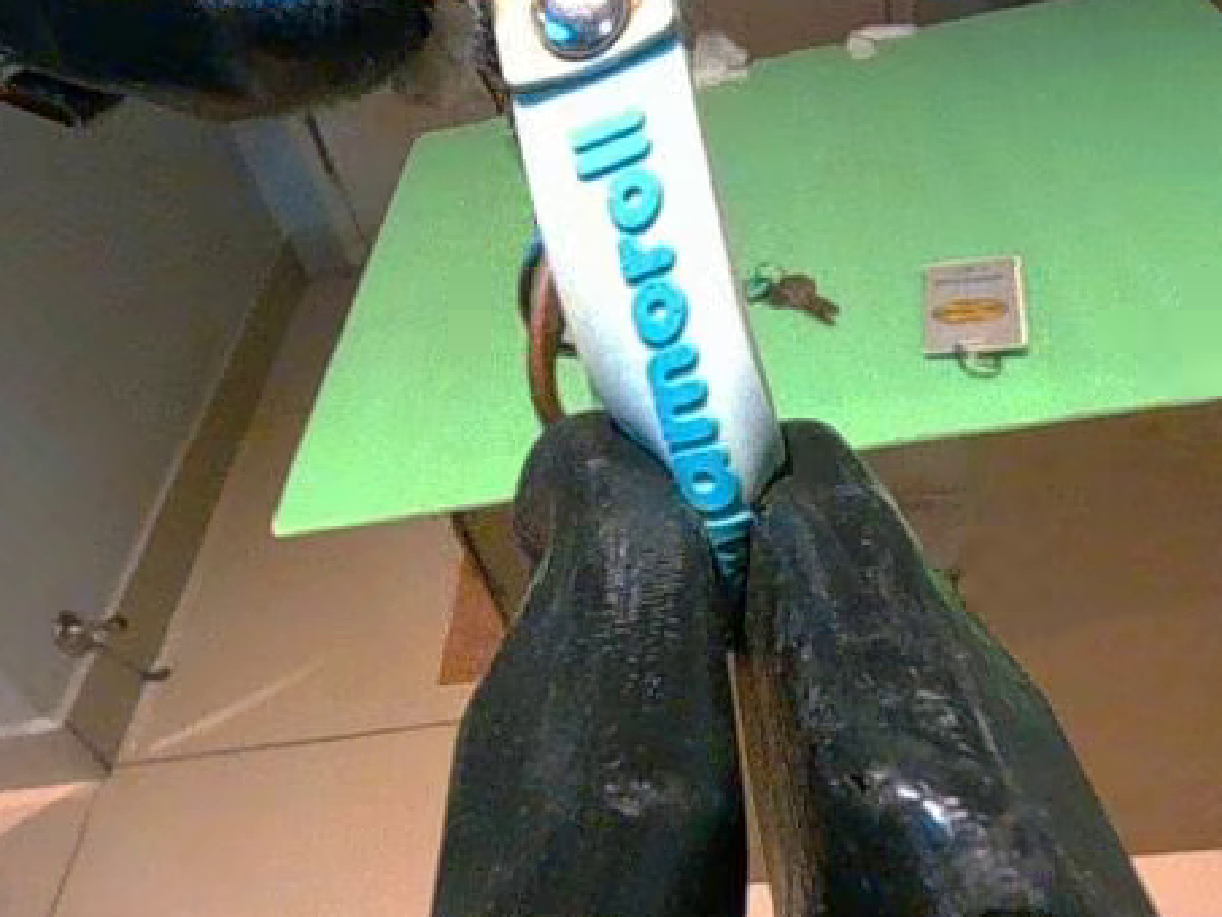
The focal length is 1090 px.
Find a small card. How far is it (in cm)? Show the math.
Position in the image: (977, 308)
Opposite edges: (923, 306), (1023, 306)
Size in pixels = 1023 - 923 = 100 px
True size ≈ 4.9 cm
Distance from the camera = focal length × true size / size in pixels = 1090 × 4.9 / 100 = 53.4 cm
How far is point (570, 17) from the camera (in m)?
0.08
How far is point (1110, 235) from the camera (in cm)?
57.8
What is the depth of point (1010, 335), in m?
0.54
